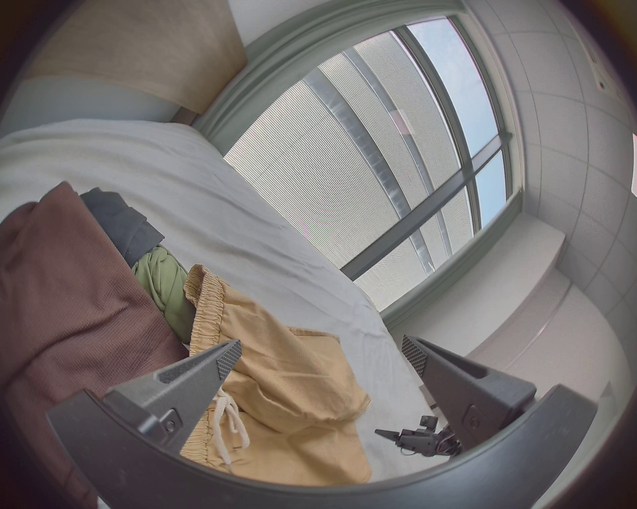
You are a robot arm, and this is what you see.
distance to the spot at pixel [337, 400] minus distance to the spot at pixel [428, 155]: -0.97 metres
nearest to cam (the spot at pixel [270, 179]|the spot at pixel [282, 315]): The spot at pixel [282, 315]
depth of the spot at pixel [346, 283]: 1.26 metres
